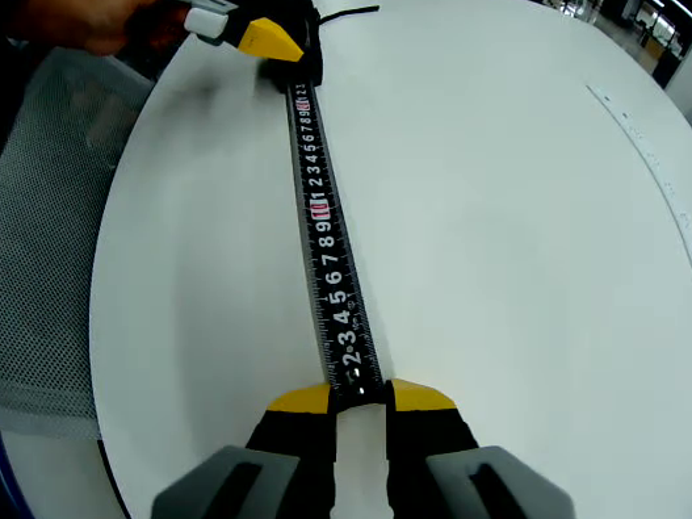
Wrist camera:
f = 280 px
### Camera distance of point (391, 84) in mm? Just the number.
203

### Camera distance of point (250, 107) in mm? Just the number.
209

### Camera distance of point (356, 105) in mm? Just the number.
195

